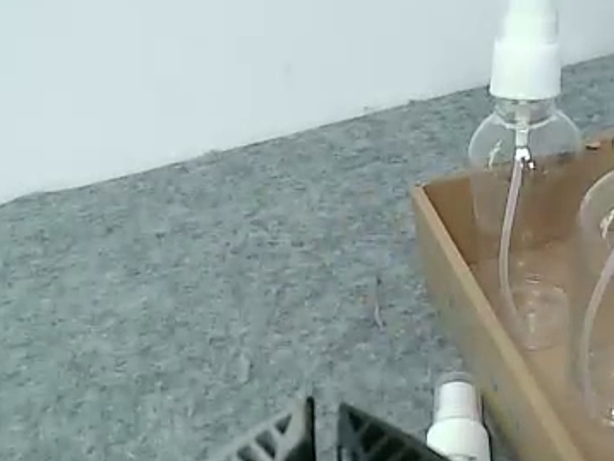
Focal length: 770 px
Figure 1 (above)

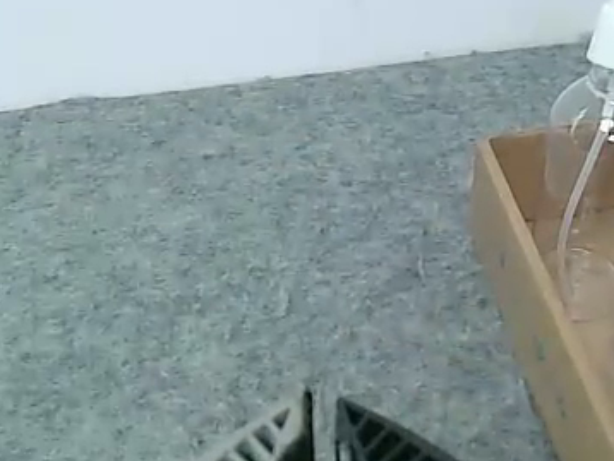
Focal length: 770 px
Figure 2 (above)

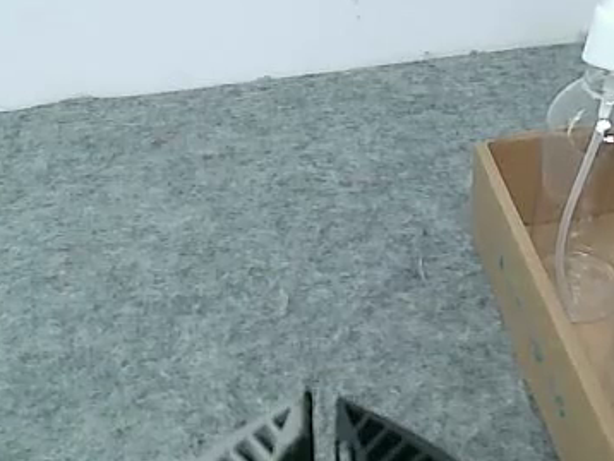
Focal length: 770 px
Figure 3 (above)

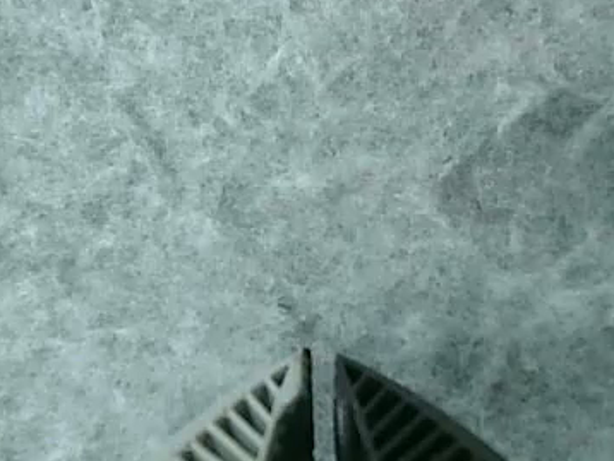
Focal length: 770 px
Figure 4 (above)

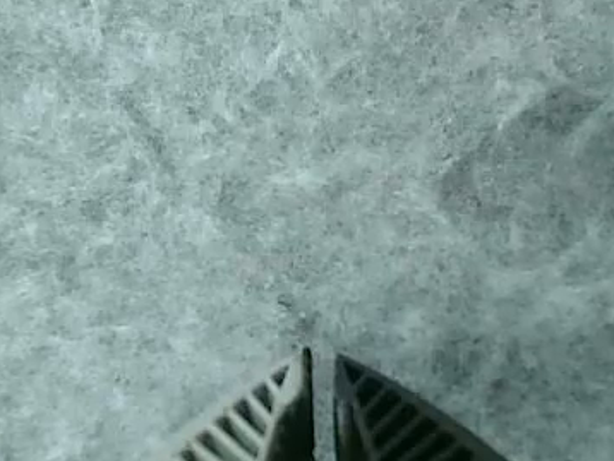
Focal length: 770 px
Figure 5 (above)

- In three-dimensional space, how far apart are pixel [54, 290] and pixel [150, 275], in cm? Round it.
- 2 centimetres.
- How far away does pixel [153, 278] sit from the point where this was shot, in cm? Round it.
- 16 centimetres.
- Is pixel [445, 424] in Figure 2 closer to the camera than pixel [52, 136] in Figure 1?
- Yep.
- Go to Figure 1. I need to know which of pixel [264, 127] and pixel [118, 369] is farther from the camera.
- Pixel [264, 127].
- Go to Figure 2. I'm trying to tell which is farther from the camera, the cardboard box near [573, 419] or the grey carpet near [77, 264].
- The grey carpet.
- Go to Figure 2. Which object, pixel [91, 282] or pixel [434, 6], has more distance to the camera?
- Pixel [434, 6].
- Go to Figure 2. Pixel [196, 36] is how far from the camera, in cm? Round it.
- 45 centimetres.
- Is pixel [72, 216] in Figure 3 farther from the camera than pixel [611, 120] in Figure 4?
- Yep.
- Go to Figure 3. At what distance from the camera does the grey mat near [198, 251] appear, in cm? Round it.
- 33 centimetres.
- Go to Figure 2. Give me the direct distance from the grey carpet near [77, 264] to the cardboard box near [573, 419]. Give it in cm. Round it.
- 21 centimetres.
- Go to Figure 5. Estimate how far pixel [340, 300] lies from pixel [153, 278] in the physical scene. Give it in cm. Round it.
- 4 centimetres.
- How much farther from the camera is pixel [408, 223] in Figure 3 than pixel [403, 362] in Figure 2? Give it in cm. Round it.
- 5 centimetres.
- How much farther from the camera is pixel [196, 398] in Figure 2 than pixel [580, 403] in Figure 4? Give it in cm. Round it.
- 14 centimetres.
